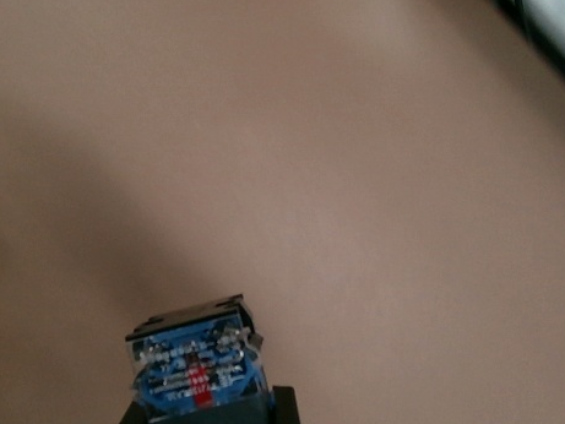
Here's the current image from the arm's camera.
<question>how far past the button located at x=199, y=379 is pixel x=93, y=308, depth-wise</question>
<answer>11.1 inches</answer>
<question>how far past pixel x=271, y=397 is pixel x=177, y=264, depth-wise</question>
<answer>11.1 inches</answer>
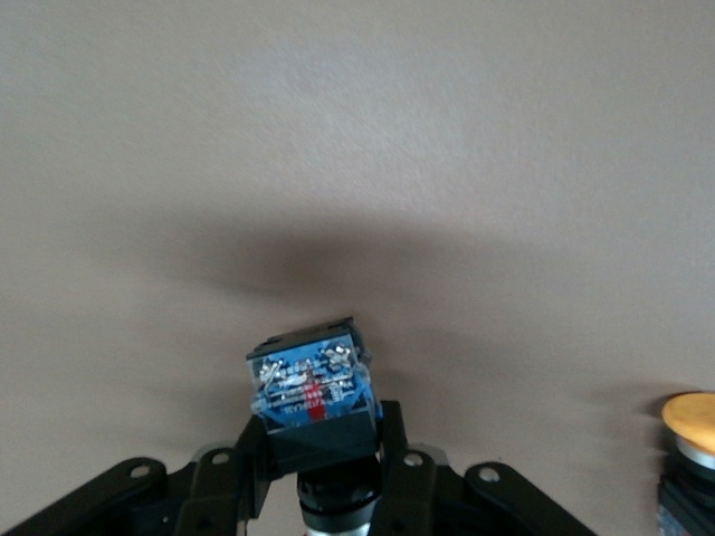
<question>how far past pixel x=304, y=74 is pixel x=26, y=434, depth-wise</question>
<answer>1.0 inches</answer>
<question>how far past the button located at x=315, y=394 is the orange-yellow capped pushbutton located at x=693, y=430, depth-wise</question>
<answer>1.5 inches</answer>
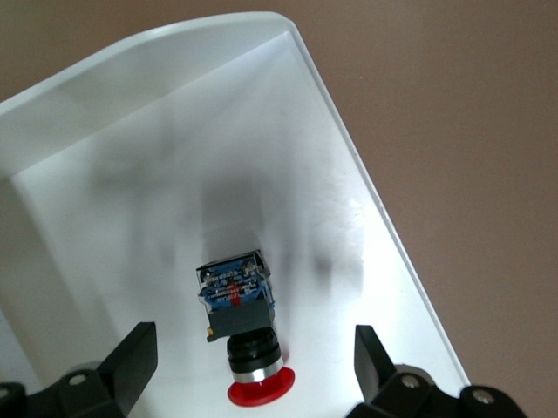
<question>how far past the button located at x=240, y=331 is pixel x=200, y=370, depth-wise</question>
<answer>1.2 inches</answer>
